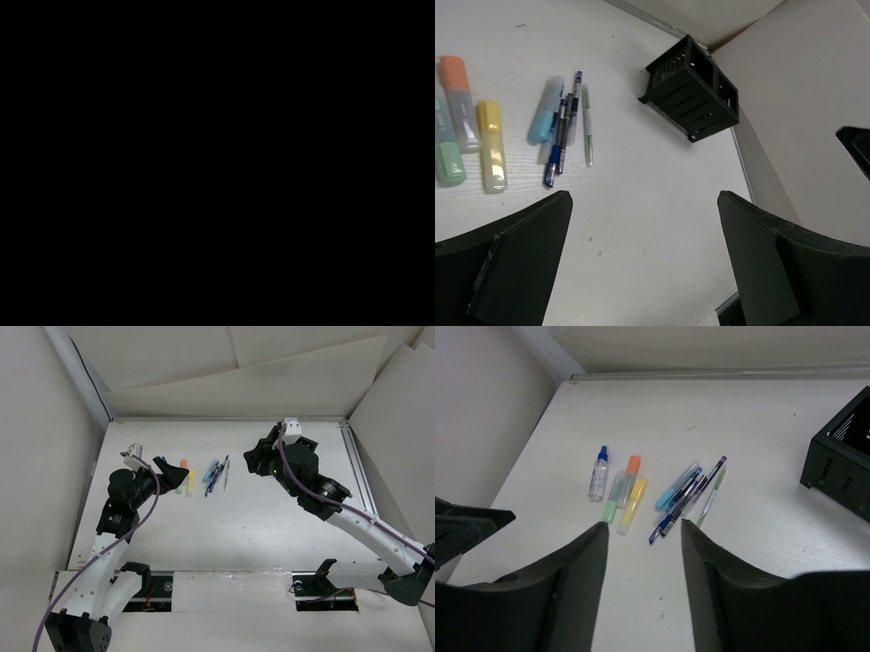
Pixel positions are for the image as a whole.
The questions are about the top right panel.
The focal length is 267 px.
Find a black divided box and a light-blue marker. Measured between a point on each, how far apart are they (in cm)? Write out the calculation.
Black divided box: pixel (692, 87), depth ~ 51.6 cm
Light-blue marker: pixel (546, 109), depth ~ 38.9 cm
Difference in the image plane ~ 24.1 cm
Depth difference = 51.6 - 38.9 = 12.7 cm
Distance = sqrt(difference in the image plane**2 + depth difference**2) = sqrt(24.1**2 + 12.7**2) = 27.2 cm
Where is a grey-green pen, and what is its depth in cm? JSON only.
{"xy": [588, 125], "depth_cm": 44.6}
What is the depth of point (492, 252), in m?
0.077
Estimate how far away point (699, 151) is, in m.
0.682
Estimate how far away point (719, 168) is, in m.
0.728
